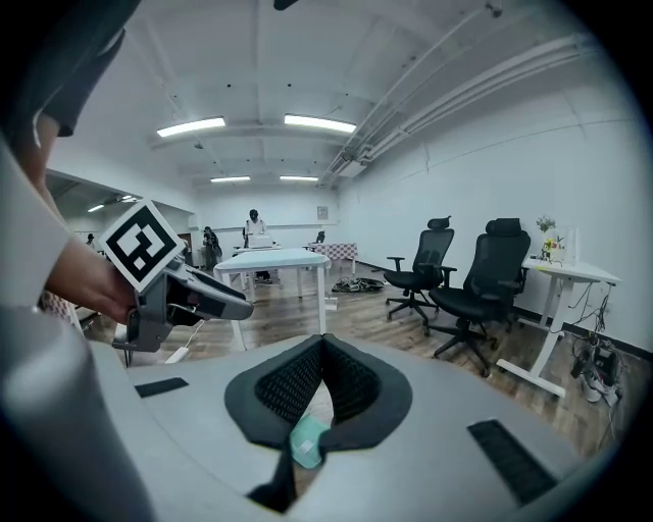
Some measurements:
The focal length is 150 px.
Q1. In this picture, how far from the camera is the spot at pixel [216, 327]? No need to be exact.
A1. 141 cm.

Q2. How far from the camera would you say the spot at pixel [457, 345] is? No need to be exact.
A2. 94 cm.

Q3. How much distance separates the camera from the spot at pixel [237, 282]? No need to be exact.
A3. 302 cm.

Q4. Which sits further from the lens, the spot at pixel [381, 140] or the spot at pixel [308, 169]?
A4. The spot at pixel [308, 169].

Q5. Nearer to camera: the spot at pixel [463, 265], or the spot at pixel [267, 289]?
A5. The spot at pixel [463, 265].

